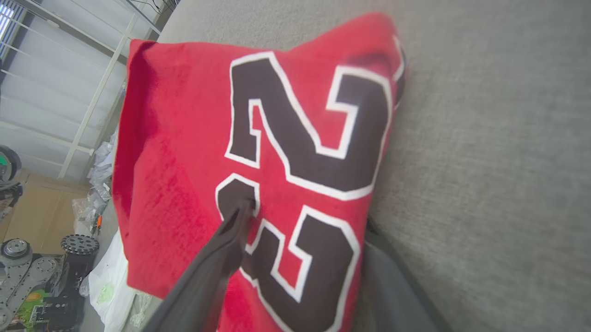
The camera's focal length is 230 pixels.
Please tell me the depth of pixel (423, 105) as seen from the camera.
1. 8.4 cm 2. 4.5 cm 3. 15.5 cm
1
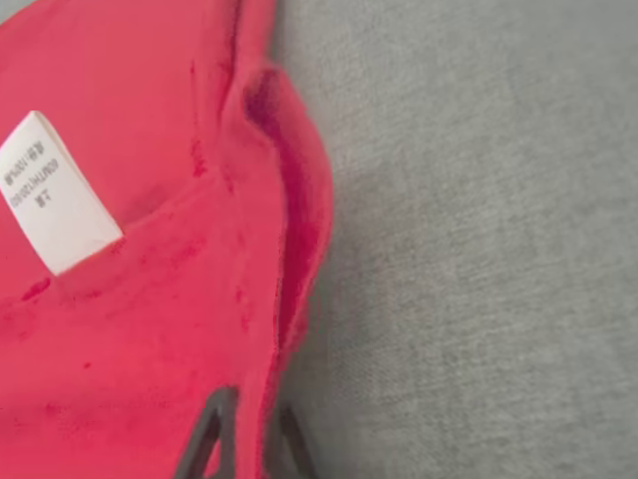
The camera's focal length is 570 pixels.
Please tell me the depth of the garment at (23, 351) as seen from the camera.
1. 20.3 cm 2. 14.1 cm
2
